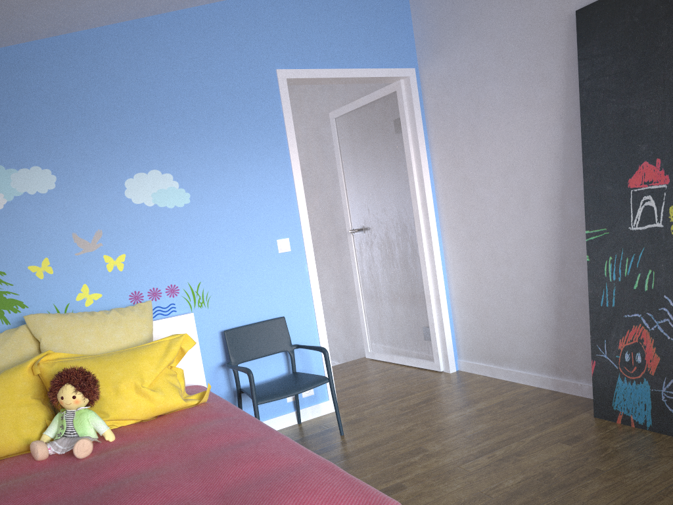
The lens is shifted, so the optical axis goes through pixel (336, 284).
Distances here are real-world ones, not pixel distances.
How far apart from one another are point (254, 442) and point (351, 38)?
2.75 m

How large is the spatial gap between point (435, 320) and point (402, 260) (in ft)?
1.70

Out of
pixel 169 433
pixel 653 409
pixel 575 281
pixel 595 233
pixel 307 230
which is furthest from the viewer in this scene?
pixel 307 230

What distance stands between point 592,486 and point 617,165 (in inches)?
57.3

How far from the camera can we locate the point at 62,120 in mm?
2927

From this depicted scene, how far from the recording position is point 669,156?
2507mm

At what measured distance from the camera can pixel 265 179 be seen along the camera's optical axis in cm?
345

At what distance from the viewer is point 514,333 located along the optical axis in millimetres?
3653

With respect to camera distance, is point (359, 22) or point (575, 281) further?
point (359, 22)

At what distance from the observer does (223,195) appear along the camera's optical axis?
10.9 feet

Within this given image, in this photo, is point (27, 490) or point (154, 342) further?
point (154, 342)

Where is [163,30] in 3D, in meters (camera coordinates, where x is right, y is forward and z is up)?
(-0.94, 3.16, 1.38)

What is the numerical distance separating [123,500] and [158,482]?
12 cm

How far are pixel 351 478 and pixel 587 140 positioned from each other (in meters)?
2.09

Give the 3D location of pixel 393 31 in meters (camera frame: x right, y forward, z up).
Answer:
(0.38, 3.88, 1.69)

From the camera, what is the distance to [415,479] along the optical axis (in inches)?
101

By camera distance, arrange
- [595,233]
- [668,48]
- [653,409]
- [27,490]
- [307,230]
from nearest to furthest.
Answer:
[27,490]
[668,48]
[653,409]
[595,233]
[307,230]

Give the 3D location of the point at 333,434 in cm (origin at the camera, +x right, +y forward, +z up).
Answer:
(-2, 328, -85)

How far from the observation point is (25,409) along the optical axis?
2.28 m

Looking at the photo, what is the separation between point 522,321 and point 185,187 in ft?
7.05

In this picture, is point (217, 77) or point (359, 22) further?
point (359, 22)

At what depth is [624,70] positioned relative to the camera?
2.66 m

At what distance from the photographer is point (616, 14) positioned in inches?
105
